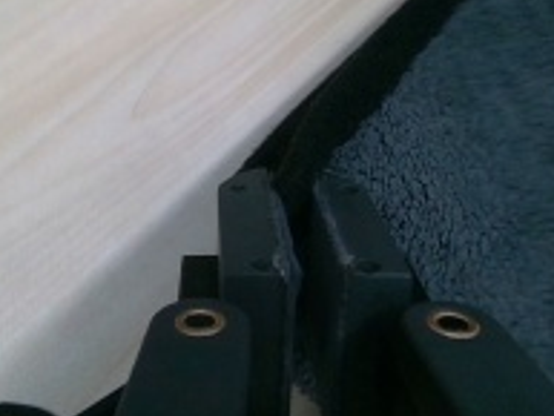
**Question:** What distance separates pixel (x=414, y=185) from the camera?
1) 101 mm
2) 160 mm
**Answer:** 2

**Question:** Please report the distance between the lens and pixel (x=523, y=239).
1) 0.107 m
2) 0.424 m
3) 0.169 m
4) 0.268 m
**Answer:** 3

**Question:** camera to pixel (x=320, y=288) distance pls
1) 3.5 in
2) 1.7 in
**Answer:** 1

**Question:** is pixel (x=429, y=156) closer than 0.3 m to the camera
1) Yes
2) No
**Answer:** 1

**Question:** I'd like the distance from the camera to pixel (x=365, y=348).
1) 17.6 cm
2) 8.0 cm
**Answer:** 2

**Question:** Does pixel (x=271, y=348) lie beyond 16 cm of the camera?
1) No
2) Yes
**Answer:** 1

